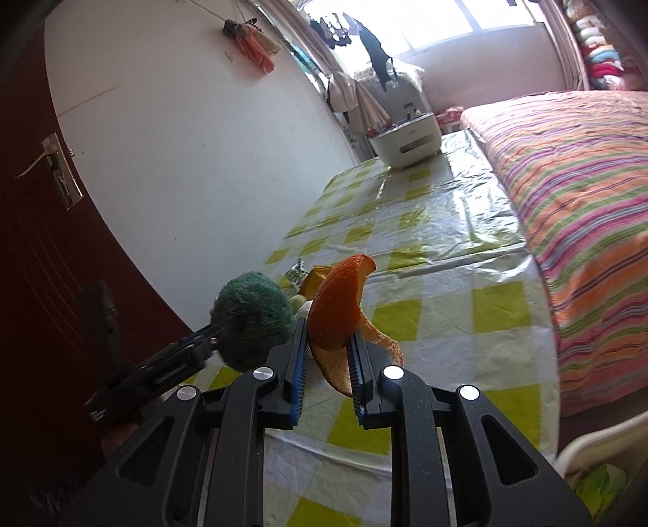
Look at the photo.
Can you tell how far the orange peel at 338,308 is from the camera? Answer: 101mm.
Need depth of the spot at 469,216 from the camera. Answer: 321mm.
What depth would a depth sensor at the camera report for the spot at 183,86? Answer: 634mm.
